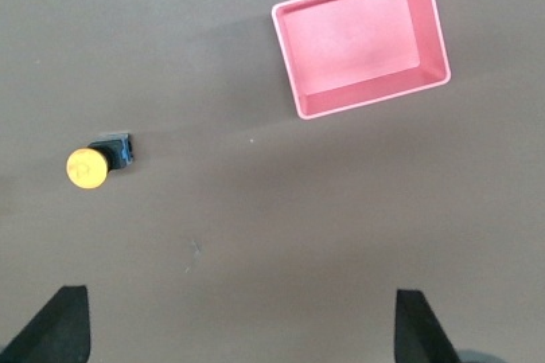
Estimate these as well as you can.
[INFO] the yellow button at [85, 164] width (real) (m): 0.037
